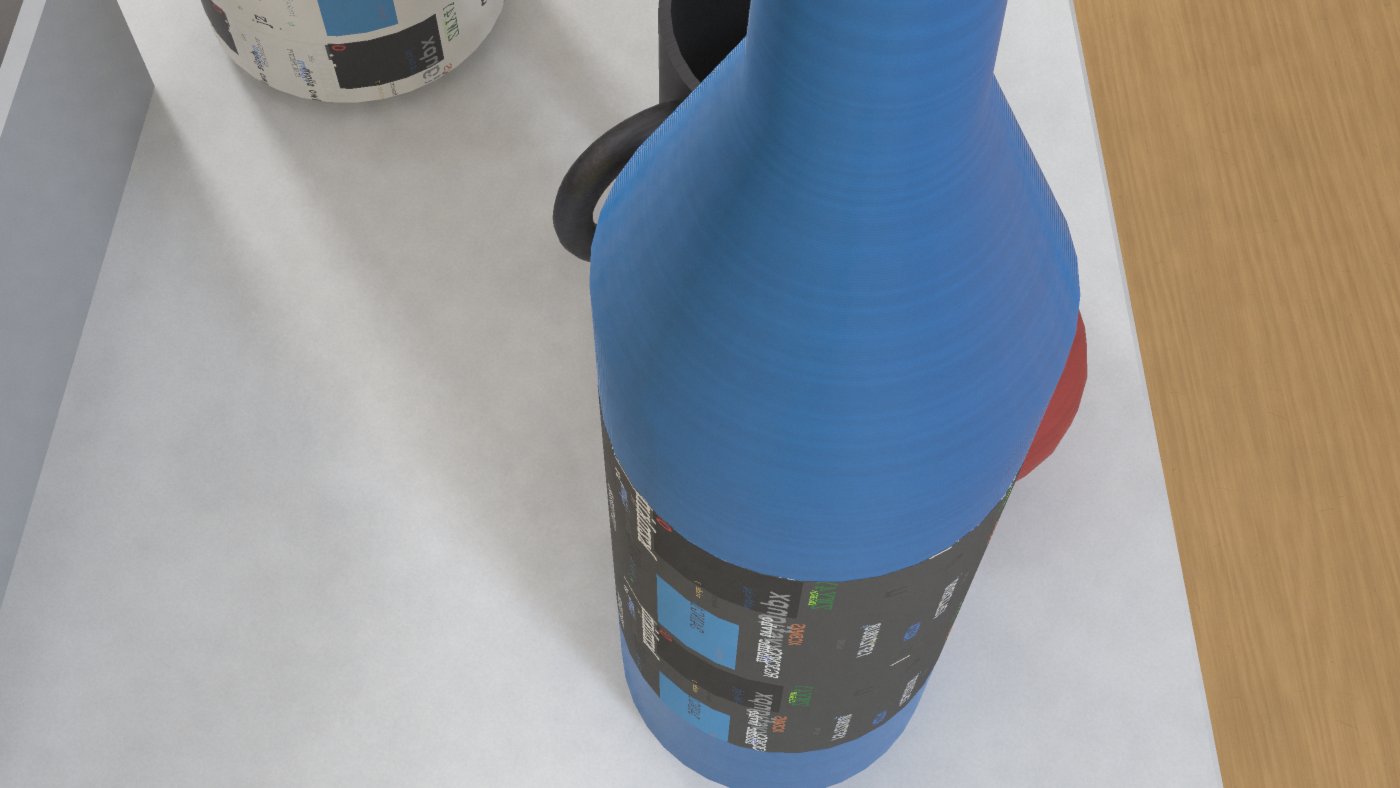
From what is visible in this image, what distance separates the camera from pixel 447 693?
0.441 meters

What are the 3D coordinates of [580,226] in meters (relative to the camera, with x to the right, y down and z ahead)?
(-0.029, -0.041, 0.443)

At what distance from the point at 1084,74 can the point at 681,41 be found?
130 mm

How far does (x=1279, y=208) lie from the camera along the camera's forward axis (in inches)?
48.24

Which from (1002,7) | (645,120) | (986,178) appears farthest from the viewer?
(645,120)

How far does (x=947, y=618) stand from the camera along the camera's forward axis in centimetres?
35.4

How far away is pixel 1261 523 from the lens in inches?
44.32

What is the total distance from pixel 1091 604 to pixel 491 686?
15.1 cm

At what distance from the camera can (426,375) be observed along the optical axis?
478mm

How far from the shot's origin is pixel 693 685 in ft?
1.216

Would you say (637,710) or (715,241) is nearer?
(715,241)

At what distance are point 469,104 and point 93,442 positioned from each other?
140 millimetres

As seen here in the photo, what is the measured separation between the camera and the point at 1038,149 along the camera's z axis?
51.2cm

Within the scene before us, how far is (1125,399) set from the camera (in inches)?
18.81

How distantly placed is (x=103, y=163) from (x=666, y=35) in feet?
0.537

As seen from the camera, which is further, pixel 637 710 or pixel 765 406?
pixel 637 710

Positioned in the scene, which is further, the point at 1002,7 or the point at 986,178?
the point at 986,178

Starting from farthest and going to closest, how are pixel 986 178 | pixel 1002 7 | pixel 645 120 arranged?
1. pixel 645 120
2. pixel 986 178
3. pixel 1002 7

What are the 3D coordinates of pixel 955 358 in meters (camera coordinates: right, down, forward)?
(0.035, -0.005, 0.251)

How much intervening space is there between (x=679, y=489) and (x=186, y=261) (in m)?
0.255

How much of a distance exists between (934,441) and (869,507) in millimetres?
16

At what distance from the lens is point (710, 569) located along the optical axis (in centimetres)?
30.5

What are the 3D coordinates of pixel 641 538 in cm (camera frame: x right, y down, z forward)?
(-1.0, 2.6, 32.1)
